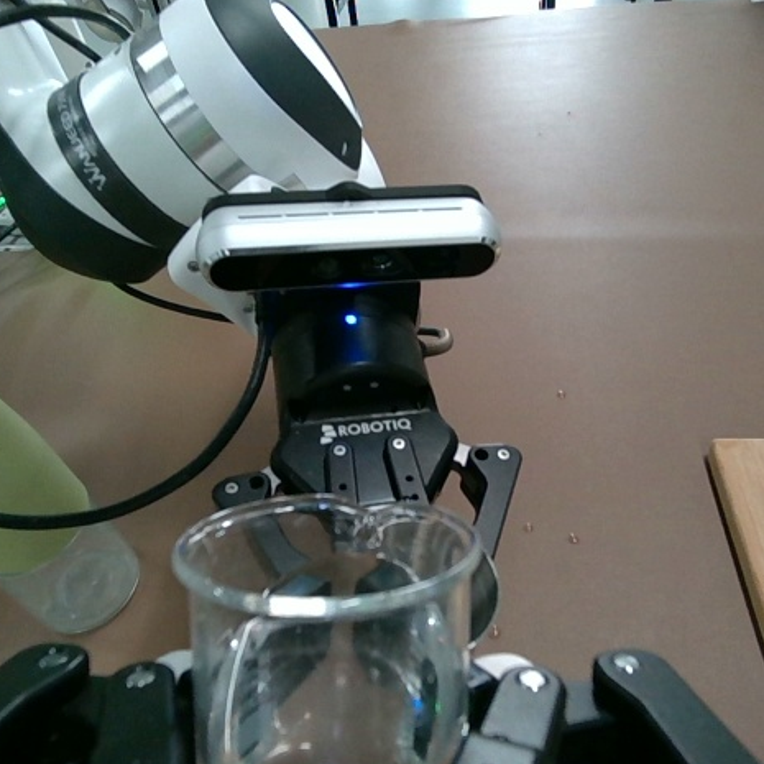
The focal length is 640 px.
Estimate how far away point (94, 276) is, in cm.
31.8
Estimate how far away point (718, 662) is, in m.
0.379
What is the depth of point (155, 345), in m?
0.638
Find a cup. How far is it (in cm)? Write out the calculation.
Location: (332, 602)
Edge pixels: (193, 638), (469, 638)
Span in the image = 469 - 193 = 276 px
True span ≈ 5.1 cm
Depth = focal length * true span / span in the image = 640 * 5.1 / 276 = 11.8 cm
